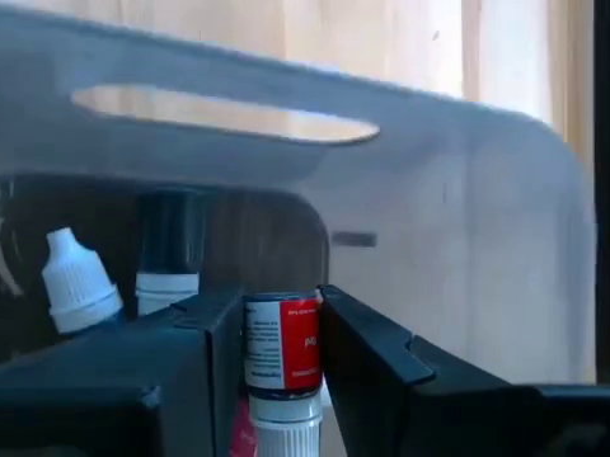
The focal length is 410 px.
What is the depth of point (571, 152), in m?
0.210
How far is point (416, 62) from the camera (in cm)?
16.8
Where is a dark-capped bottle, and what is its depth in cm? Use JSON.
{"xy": [169, 248], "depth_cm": 10.9}
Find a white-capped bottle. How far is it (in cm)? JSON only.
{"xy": [76, 282], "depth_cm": 10.7}
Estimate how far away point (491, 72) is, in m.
0.186
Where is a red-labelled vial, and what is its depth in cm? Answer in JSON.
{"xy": [284, 362], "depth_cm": 8.5}
